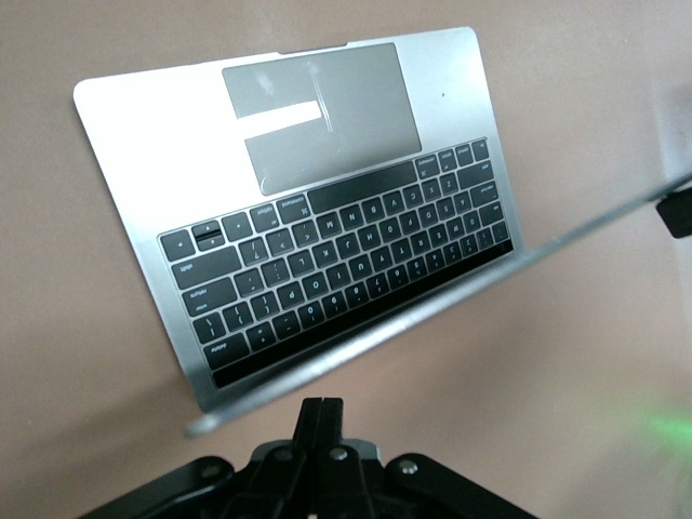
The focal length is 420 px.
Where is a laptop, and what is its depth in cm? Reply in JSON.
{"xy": [314, 199], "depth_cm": 29.5}
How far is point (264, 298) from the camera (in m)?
0.283
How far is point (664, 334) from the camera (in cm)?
51.0
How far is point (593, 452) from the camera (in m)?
0.456
